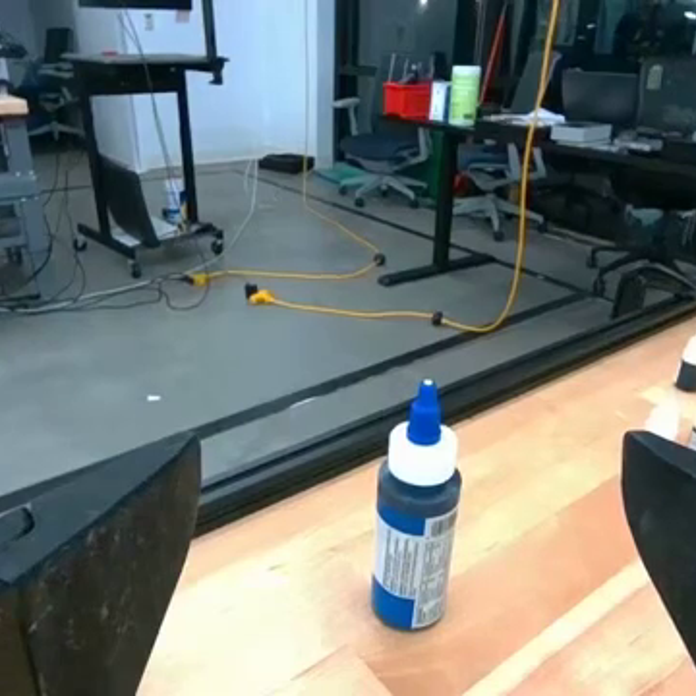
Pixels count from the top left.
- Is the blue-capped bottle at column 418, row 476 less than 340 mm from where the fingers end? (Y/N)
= Y
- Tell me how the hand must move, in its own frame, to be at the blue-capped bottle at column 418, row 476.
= 13 mm to the right / 72 mm down / 117 mm forward
